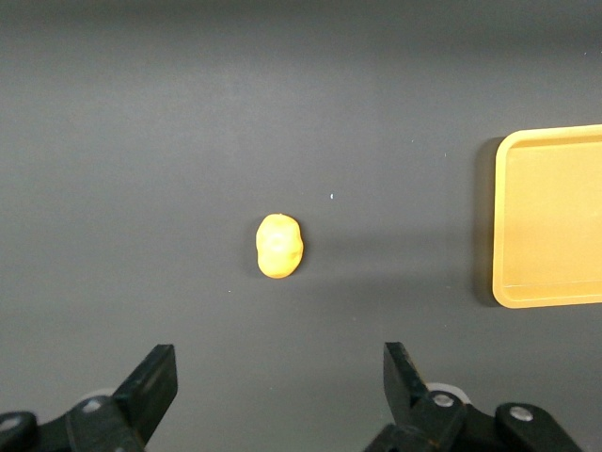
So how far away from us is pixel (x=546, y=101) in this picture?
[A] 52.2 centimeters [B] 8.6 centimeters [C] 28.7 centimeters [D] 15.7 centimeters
A
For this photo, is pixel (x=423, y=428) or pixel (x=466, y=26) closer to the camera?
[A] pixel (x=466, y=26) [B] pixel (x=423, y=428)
B
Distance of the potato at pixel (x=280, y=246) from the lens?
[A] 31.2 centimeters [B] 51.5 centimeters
B
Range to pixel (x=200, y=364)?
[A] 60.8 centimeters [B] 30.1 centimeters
A
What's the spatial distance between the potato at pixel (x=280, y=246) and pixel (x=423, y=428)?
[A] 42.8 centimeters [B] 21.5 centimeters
A
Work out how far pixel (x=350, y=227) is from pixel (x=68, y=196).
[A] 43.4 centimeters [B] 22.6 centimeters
A
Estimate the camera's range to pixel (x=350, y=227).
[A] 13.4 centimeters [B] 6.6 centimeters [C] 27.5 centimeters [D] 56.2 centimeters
D
